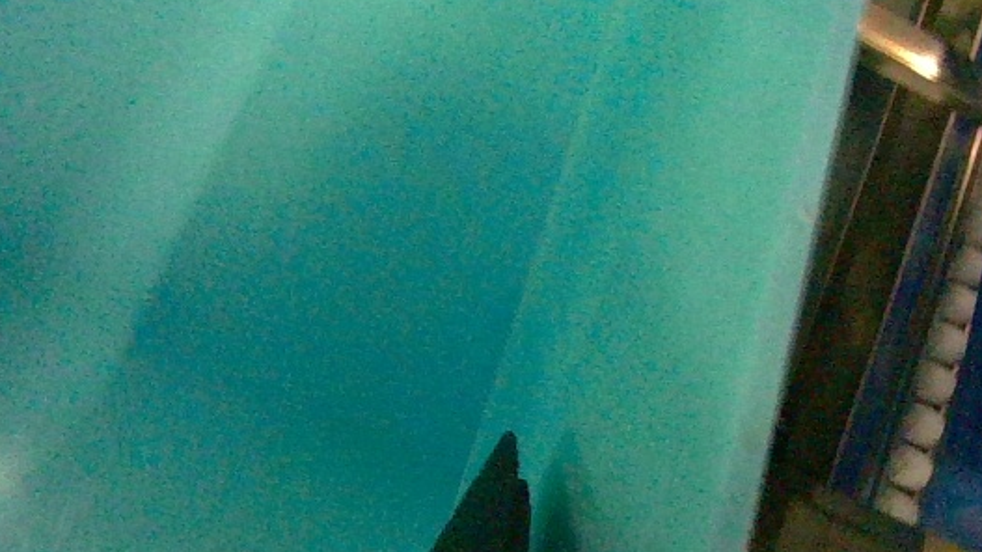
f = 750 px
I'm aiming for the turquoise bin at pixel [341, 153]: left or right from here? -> left
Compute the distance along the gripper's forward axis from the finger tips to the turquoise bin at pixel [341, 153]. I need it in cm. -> around 8.7 centimeters
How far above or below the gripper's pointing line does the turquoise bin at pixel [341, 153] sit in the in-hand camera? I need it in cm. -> up 1.0 centimeters
